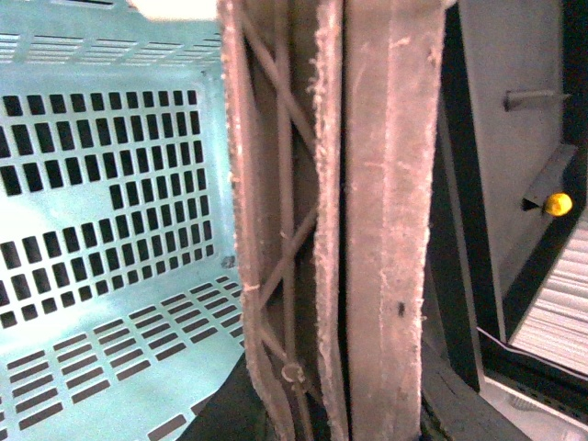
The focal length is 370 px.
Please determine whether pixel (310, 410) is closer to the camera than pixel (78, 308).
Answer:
Yes.
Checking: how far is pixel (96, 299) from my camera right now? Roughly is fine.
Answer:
About 32 cm.
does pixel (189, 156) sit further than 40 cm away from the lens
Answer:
No.
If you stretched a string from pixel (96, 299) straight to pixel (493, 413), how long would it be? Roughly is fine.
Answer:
approx 34 cm
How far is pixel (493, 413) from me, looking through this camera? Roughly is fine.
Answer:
The depth is 6 cm.
